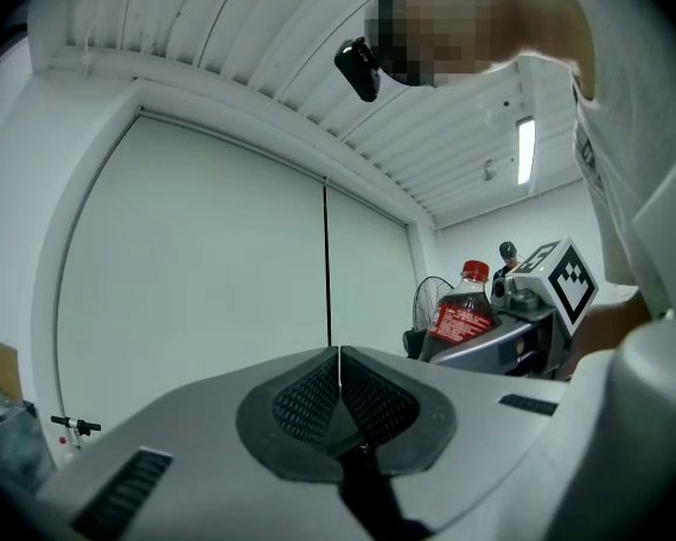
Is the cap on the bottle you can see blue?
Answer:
No, the cap is red.
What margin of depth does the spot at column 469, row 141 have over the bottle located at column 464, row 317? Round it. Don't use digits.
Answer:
One hundred twenty-four centimetres
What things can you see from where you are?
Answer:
I can see gripper fingers, a bottle with a red cap, a cube with black-and-white markers, a fan, people, large pale panels, scooter-like handlebars and a ceiling light.
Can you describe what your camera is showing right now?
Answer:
My view looks past gripper fingers into a bright white room with large pale panels, where a person is close by on the right near a second gripper-like device and a bottle of dark drink.
